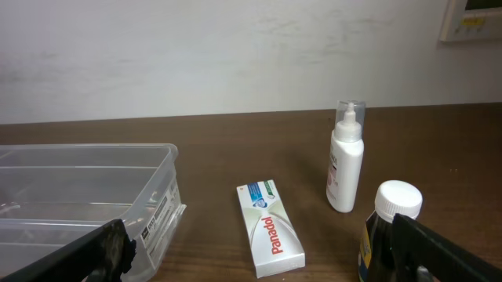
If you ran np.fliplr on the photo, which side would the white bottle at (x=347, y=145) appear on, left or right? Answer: left
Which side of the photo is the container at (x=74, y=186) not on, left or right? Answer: right
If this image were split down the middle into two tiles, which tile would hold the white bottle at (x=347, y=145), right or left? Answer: right
